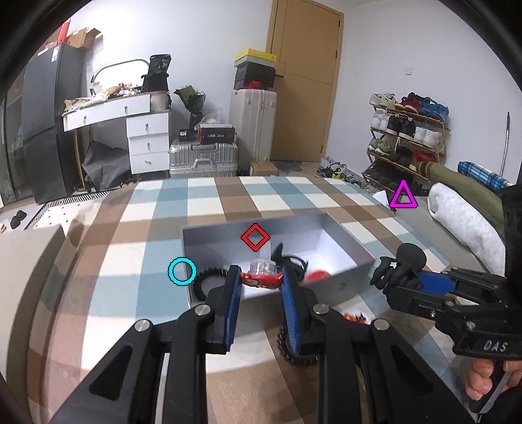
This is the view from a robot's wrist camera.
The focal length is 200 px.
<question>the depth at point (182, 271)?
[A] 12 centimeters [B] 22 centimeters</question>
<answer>[B] 22 centimeters</answer>
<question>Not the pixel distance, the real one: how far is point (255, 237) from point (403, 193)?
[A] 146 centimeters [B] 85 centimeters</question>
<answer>[A] 146 centimeters</answer>
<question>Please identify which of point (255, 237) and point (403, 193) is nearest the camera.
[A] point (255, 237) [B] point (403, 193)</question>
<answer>[A] point (255, 237)</answer>
